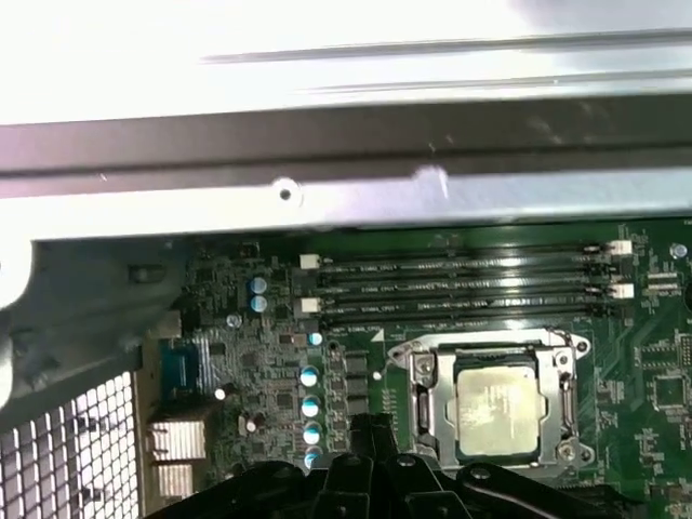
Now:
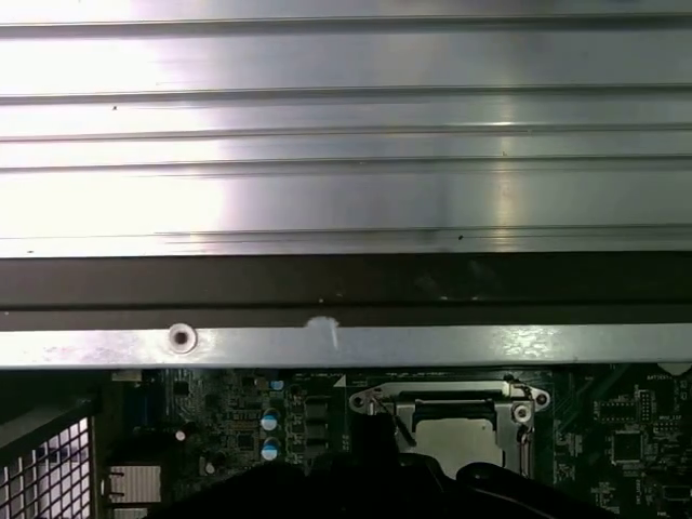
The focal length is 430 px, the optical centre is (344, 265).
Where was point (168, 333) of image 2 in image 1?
[273, 190]
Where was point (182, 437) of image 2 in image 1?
[221, 396]
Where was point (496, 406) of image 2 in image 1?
[537, 353]
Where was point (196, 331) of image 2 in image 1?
[301, 187]
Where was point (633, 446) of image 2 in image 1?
[675, 391]
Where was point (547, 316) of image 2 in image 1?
[660, 159]
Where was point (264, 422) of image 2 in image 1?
[303, 378]
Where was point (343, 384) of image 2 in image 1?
[381, 338]
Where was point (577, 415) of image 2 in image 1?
[618, 362]
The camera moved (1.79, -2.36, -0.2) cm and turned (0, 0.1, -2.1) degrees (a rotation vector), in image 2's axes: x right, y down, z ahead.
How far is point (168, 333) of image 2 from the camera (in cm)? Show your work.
In image 1: (273, 190)
Lens distortion: small
Without the rotation = (273, 190) rotated by (0, -0.1, 2.1) degrees = (275, 187)
Parallax in y = 187 − 333 = -146 px
Pixels from centre = 187 − 265 = -78 px
Depth = (focal length × move down − pixels from centre × move ahead) ÷ parallax = (430 × (-2.36) − (-78) × (-0.2)) ÷ (-146) = (-1014.8 − 15.6) ÷ (-146) = -1030.4 ÷ (-146) = 7.1 cm
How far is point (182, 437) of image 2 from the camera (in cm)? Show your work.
In image 1: (221, 396)
Lens distortion: small
Without the rotation = (221, 396) rotated by (0, -0.1, 2.1) degrees = (215, 391)
Parallax in y = 391 − 437 = -46 px
Pixels from centre = 391 − 265 = 126 px
Depth = (focal length × move down − pixels from centre × move ahead) ÷ parallax = (430 × (-2.36) − 126 × (-0.2)) ÷ (-46) = (-1014.8 − (-25.2)) ÷ (-46) = -989.6 ÷ (-46) = 21.5 cm
